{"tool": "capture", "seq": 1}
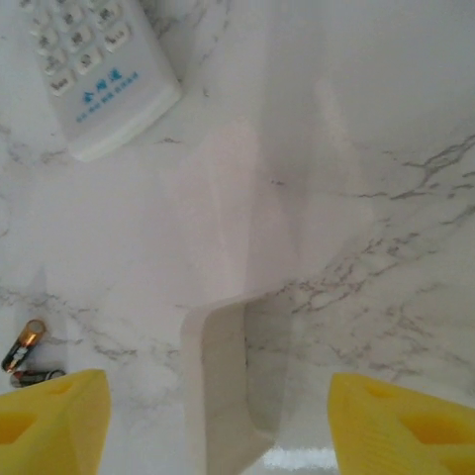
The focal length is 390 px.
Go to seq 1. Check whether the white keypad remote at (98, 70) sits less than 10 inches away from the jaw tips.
Yes.
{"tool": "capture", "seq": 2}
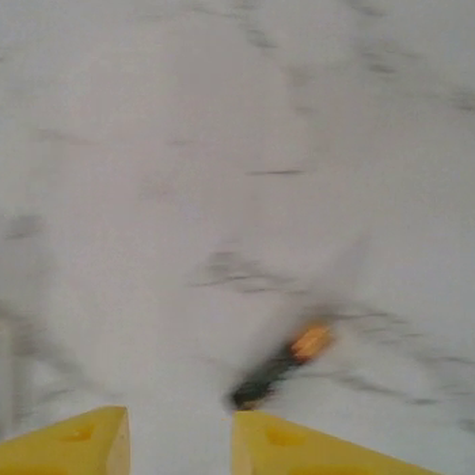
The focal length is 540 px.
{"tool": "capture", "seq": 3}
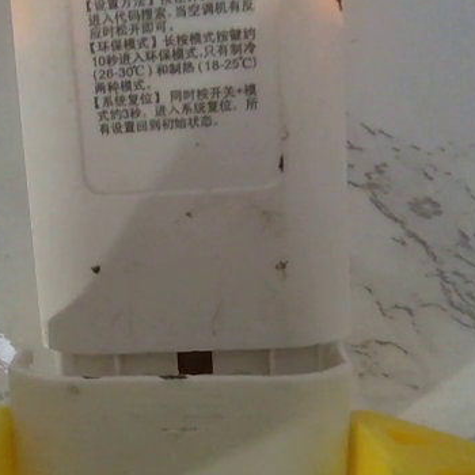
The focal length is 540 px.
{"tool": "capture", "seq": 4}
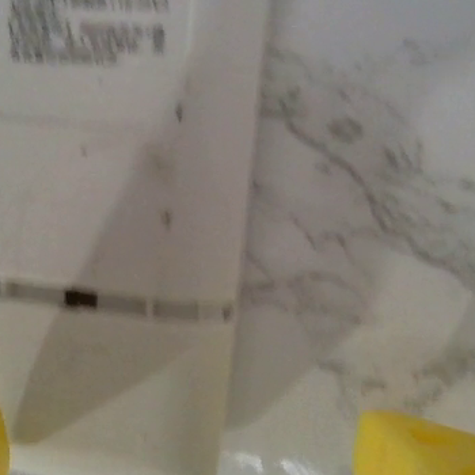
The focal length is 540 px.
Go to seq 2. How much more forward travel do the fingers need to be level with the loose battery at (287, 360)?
About 3.0 inches.
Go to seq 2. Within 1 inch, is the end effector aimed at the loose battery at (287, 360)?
No.
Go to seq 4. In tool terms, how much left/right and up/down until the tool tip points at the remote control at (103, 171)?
0.5 inches left / 1.8 inches up.
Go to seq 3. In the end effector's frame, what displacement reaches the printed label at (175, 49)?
0.0 inches left / 2.5 inches up / 0.6 inches forward.
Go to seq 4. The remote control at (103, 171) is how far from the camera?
About 3.3 inches.
